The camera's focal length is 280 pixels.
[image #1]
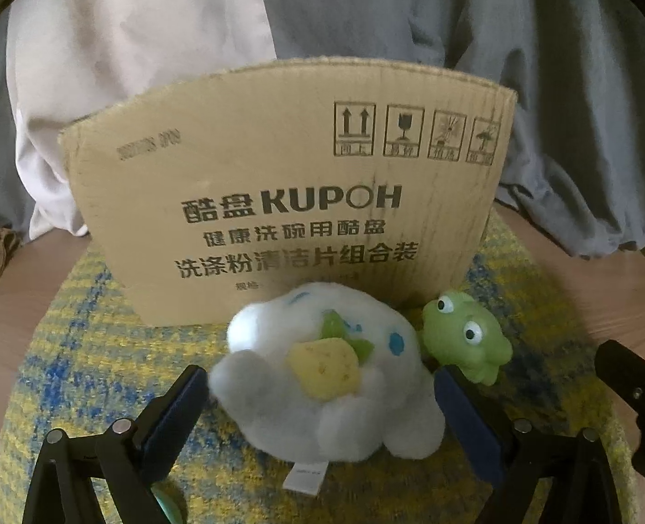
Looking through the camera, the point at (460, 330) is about 107 millimetres away.
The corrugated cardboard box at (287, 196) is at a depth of 124 millimetres.
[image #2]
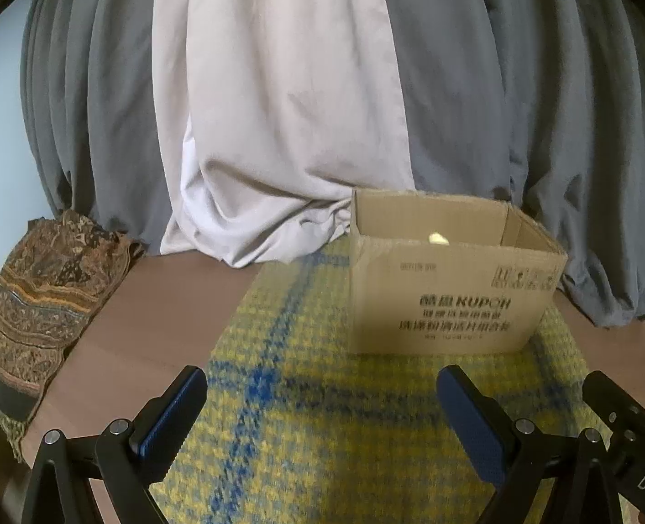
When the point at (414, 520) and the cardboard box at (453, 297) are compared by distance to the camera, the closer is the point at (414, 520).
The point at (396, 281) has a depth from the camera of 251 millimetres.
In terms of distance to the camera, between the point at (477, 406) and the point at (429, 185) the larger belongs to the point at (429, 185).
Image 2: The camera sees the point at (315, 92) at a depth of 393 millimetres.
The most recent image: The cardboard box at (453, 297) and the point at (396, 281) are 62 millimetres apart.
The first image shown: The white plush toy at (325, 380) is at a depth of 92 millimetres.
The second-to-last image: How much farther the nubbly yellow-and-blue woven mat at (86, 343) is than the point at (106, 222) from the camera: 50 millimetres.
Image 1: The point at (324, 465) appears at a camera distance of 96 millimetres.
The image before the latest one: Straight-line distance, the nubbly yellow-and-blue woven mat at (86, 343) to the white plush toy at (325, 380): 213 millimetres.
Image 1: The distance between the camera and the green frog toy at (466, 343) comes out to 104 millimetres.
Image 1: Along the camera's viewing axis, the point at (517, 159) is 304 millimetres out.
